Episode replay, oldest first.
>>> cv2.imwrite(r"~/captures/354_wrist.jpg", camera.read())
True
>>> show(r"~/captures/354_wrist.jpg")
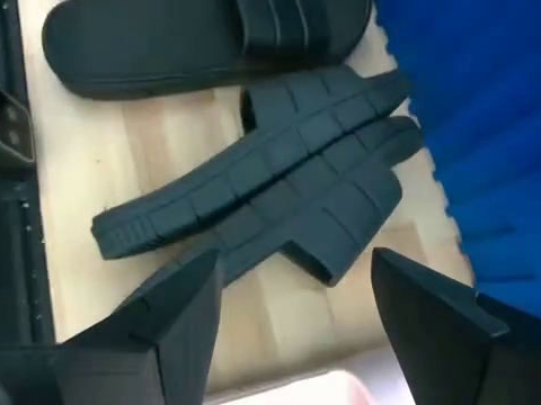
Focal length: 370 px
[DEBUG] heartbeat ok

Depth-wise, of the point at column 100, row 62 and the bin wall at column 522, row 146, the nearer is the bin wall at column 522, row 146.
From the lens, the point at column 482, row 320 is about seven centimetres away.
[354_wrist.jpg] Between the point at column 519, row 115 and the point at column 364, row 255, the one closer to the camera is the point at column 519, row 115.
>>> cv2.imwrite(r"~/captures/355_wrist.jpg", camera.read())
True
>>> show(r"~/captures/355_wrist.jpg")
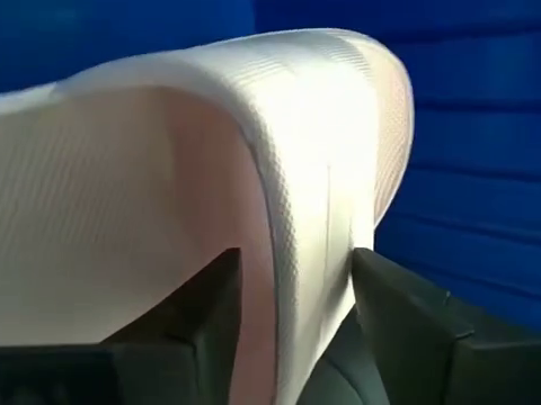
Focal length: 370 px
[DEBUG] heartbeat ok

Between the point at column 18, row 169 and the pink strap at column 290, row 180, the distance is seven centimetres.
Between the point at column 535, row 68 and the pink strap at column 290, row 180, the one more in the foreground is the pink strap at column 290, row 180.
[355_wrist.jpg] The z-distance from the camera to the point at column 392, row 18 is seventeen centimetres.
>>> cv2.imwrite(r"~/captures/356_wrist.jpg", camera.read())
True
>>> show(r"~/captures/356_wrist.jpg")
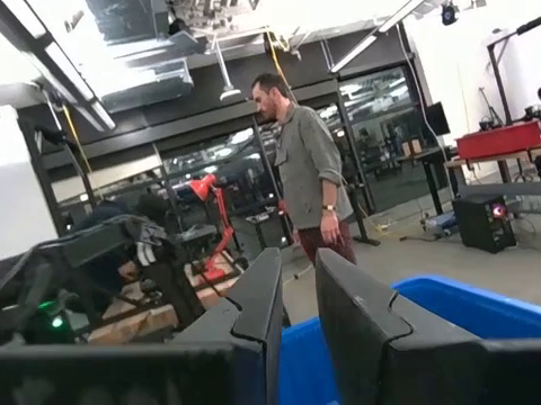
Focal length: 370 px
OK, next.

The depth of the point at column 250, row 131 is five hundred twenty-three centimetres.
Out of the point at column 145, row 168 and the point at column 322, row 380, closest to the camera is the point at column 322, row 380.
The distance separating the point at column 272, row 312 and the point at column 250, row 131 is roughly five hundred twenty-seven centimetres.
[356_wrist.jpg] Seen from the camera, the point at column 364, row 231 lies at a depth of five hundred twelve centimetres.
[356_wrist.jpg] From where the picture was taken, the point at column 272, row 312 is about seven centimetres away.
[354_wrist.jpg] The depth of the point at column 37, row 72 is twenty-eight centimetres.
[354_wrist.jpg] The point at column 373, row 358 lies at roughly twenty-six centimetres from the camera.
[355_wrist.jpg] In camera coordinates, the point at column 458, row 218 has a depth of nineteen centimetres.
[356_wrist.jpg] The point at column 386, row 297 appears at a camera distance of seven centimetres.
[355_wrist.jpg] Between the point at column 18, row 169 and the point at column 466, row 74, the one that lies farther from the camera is the point at column 466, row 74.
